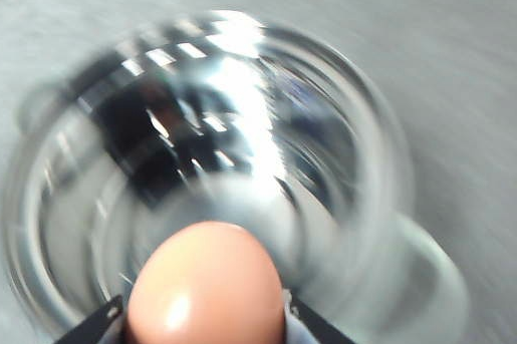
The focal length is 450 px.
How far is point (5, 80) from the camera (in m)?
0.540
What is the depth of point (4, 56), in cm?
56.0
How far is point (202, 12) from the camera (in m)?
0.527
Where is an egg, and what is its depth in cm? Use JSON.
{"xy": [206, 318], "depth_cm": 10.4}
